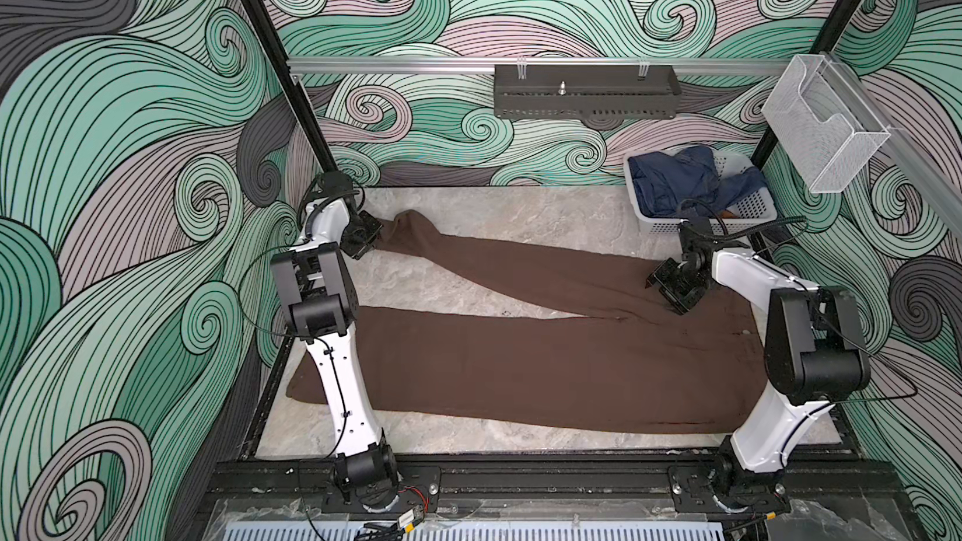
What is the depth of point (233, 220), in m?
0.834
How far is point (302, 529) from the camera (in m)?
0.711
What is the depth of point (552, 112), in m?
1.070
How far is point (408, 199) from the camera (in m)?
1.230
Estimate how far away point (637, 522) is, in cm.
72.6
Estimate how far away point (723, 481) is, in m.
0.671
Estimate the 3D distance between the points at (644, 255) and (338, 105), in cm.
87.6
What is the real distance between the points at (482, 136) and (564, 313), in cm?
52.3
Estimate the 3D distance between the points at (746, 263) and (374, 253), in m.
0.847
